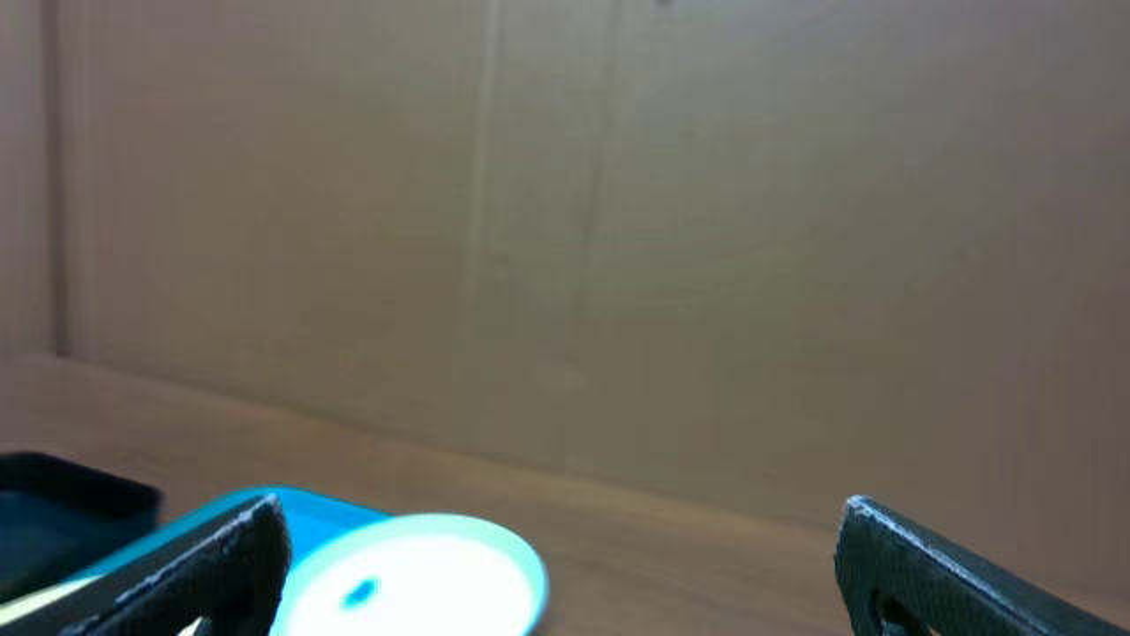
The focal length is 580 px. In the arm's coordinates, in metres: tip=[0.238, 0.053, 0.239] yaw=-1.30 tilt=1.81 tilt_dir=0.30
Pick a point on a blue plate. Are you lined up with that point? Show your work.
Blue plate: at (415, 575)
Spot straight below the gripper: below the picture
Offset right in the picture: about -0.096 m
Offset up in the picture: about 0.313 m
Picture right, in the arm's axes = (cos(yaw), sin(yaw)) = (cos(-1.30), sin(-1.30)) = (0.267, -0.964)
Picture up, in the arm's axes = (-sin(yaw), cos(yaw)) = (0.964, 0.267)
Move = offset right * picture right + offset up * picture up = -0.096 * (0.267, -0.964) + 0.313 * (0.964, 0.267) = (0.276, 0.176) m
New position = tip + move = (0.238, 0.053) + (0.276, 0.176) = (0.514, 0.229) m
Distance to move = sqrt(0.276^2 + 0.176^2) = 0.327 m
Lined up (within 0.02 m)? 0.327 >= 0.02, so no
